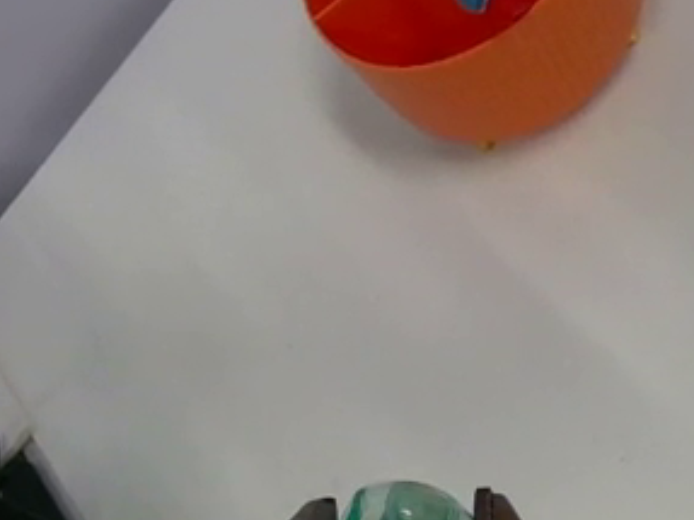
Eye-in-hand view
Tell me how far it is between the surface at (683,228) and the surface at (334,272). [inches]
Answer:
About 7.3 inches, straight-line.
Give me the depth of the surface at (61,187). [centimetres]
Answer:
Maybe 66.2 centimetres.
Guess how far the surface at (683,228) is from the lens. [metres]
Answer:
It's about 0.424 metres away.
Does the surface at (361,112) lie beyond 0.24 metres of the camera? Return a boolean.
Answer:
True
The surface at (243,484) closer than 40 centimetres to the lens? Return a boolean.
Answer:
False
